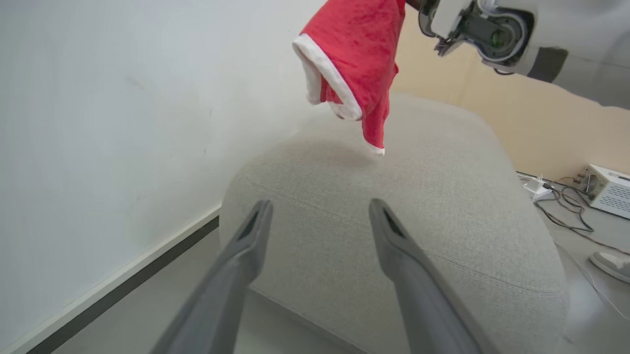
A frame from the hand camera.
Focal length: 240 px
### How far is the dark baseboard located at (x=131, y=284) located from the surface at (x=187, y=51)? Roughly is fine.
53 cm

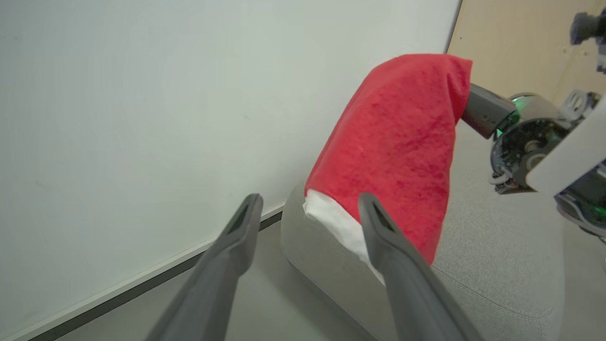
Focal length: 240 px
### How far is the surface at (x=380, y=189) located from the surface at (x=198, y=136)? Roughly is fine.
55 cm

